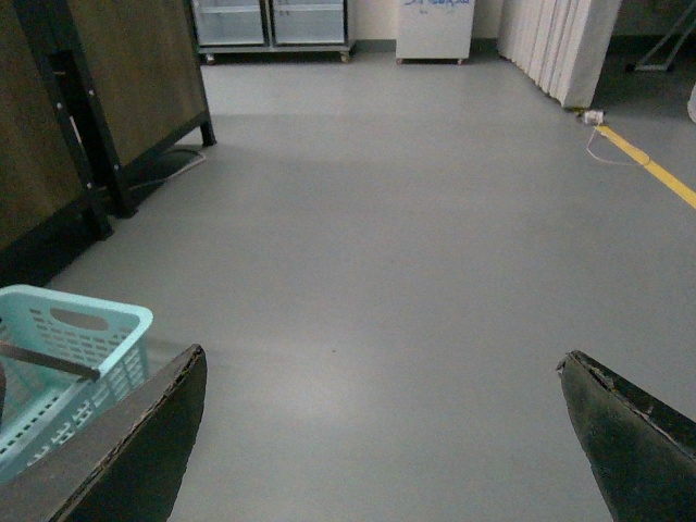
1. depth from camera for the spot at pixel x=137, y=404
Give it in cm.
7.6 centimeters.
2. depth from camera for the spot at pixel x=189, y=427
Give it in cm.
8.9 centimeters.
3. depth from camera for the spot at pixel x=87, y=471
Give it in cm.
6.3 centimeters.
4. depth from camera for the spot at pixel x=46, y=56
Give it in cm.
97.1 centimeters.
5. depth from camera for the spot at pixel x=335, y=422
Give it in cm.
71.1 centimeters.
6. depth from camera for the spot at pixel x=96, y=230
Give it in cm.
118.3 centimeters.
